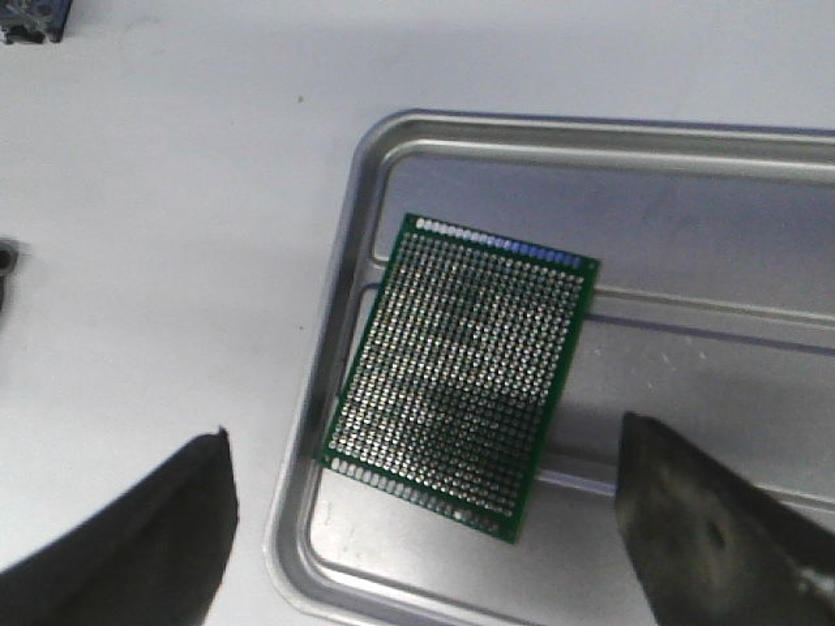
finger-to-silver-grey tray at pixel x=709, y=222 gap: 11.2 centimetres
